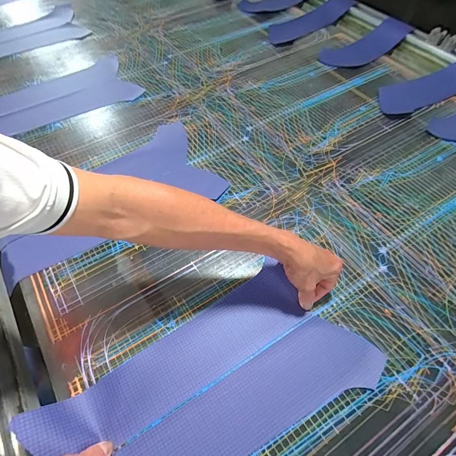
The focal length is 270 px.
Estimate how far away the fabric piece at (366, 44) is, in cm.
77.2
